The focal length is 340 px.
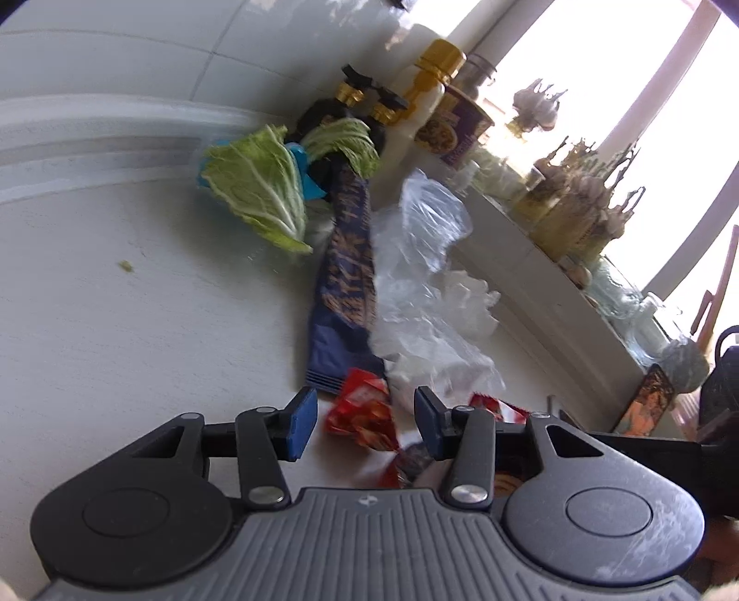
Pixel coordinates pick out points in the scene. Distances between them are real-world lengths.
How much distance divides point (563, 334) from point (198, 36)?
48.2 cm

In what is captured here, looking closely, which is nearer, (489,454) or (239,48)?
(489,454)

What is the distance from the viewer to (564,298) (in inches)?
14.94

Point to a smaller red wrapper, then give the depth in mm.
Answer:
(360,411), 139 mm

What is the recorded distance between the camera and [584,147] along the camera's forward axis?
1.178 ft

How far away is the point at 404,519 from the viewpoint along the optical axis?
52mm

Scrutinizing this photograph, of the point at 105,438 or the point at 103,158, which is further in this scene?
the point at 103,158

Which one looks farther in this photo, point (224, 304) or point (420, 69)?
point (420, 69)

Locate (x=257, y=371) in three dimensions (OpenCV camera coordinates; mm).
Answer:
(-55, 31, 156)

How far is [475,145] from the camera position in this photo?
1.338 ft

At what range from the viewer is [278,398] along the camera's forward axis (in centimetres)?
15.3

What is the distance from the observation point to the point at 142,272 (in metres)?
0.148

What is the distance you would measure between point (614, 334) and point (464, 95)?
35.7 cm

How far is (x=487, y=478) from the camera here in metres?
0.063

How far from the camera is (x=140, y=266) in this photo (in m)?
0.149

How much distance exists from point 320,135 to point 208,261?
0.153 meters

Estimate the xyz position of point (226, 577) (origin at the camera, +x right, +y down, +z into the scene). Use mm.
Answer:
(-22, 41, 36)

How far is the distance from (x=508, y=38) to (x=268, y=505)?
0.614 m
